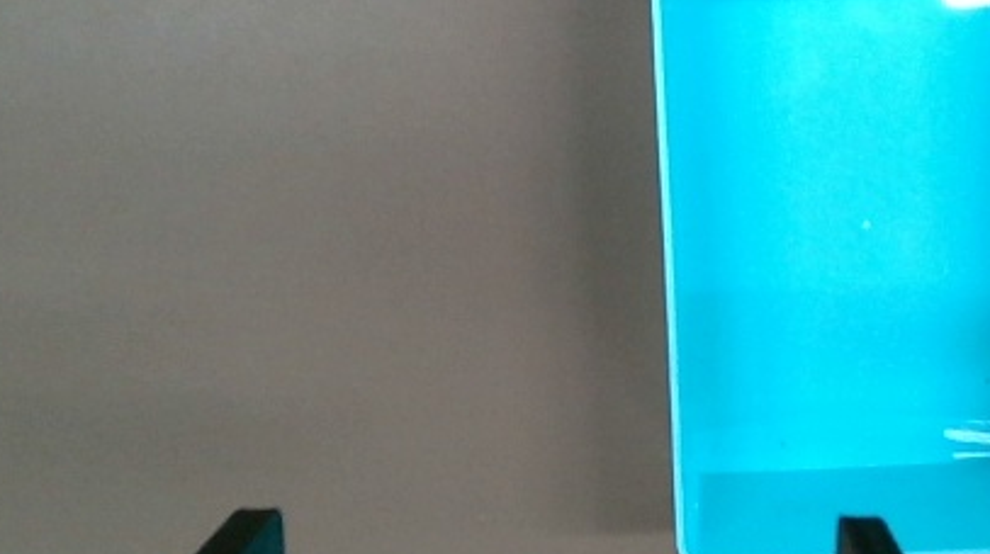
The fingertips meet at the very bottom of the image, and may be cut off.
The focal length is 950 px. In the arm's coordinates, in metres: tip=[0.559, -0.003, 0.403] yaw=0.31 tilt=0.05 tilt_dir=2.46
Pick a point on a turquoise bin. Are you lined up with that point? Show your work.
Turquoise bin: at (903, 108)
Going straight down, the gripper lands at: (626, 247)
Offset right in the picture ≈ 0.163 m
Offset up in the picture ≈ 0.081 m
Picture right, in the arm's axes = (cos(yaw), sin(yaw)) = (cos(0.31), sin(0.31)) = (0.952, 0.305)
Picture up, in the arm's axes = (-sin(yaw), cos(yaw)) = (-0.305, 0.952)
Move = offset right × picture right + offset up × picture up = 0.163 × (0.952, 0.305) + 0.081 × (-0.305, 0.952) = (0.130, 0.127) m
New position = tip + move = (0.559, -0.003) + (0.130, 0.127) = (0.689, 0.124) m
Distance to move = √(0.130² + 0.127²) = 0.182 m
Lined up (within 0.02 m)? 0.182 ≥ 0.02, so no
